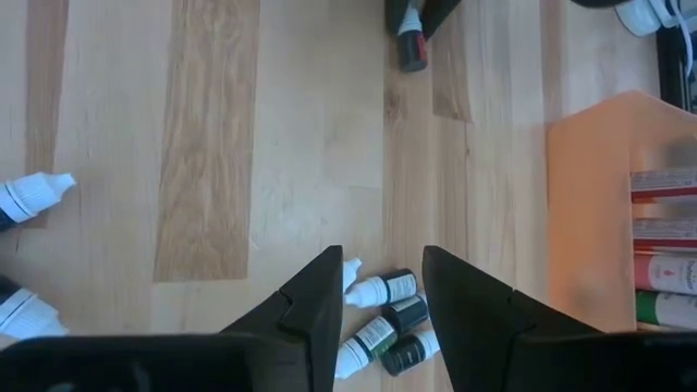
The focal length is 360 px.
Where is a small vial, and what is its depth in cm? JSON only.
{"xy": [390, 288], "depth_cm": 21.6}
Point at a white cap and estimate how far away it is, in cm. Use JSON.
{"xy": [37, 191], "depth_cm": 14.6}
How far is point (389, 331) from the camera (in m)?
0.212
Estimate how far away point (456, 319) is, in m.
0.080
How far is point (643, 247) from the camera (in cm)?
35.5
